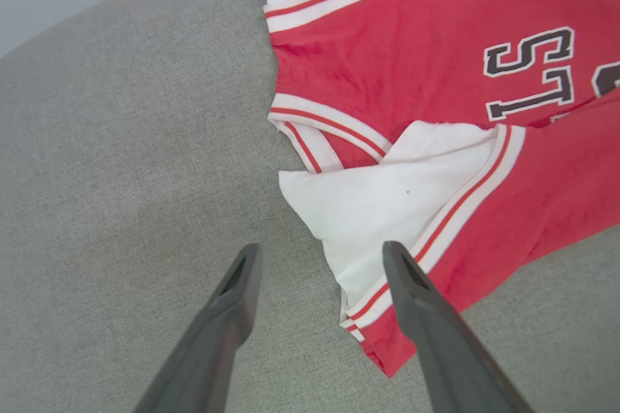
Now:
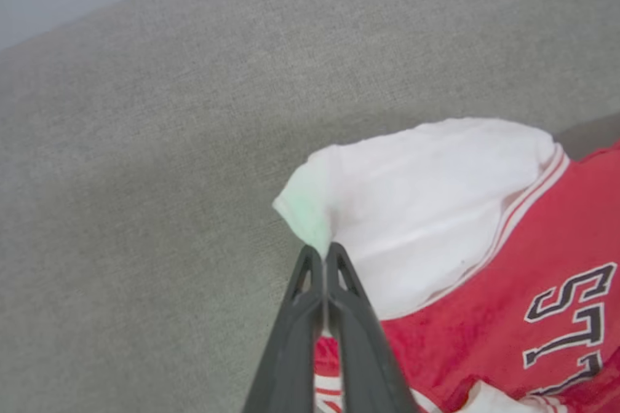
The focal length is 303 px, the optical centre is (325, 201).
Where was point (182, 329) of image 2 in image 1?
[289, 206]
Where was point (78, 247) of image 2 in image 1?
[202, 144]
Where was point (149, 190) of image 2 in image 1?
[259, 95]
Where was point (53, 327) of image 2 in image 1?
[179, 210]
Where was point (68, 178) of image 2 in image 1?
[194, 92]
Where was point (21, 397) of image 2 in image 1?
[148, 274]
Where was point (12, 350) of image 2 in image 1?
[143, 233]
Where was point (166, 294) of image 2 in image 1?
[275, 176]
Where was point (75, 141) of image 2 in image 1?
[199, 64]
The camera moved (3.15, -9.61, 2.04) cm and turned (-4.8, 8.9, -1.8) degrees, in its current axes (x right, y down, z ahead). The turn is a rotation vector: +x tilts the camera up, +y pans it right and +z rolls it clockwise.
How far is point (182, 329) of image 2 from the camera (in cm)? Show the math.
In image 1: (289, 206)
Lens distortion: small
With the camera's turn undone = (289, 206) rotated by (4.8, -8.9, 1.8) degrees = (240, 178)
Shift in y = 178 - 329 = -151 px
Pixels from centre = 178 - 201 = -23 px
Depth = (focal length · move down - pixels from centre · move ahead) / shift = (303 · (-9.61) - (-23) · 2.04) / (-151) = (-2911.83 - (-46.92)) / (-151) = -2864.91 / (-151) = 19.0 cm
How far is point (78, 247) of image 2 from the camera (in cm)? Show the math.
In image 1: (202, 144)
Lens distortion: small
With the camera's turn undone = (202, 144) rotated by (4.8, -8.9, 1.8) degrees = (142, 106)
Shift in y = 106 - 247 = -141 px
Pixels from centre = 106 - 201 = -95 px
Depth = (focal length · move down - pixels from centre · move ahead) / shift = (303 · (-9.61) - (-95) · 2.04) / (-141) = (-2911.83 - (-193.8)) / (-141) = -2718.03 / (-141) = 19.3 cm
